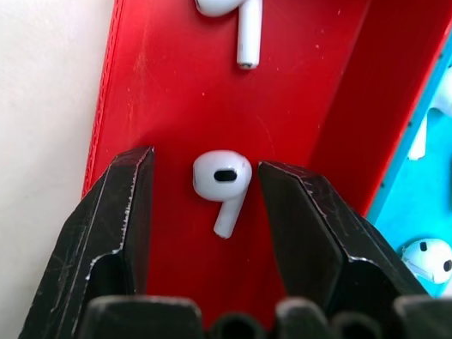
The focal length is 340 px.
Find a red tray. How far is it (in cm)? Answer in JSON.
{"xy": [360, 17], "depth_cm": 9.7}
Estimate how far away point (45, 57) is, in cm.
9.4
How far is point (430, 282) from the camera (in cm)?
12.1
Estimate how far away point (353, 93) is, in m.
0.096
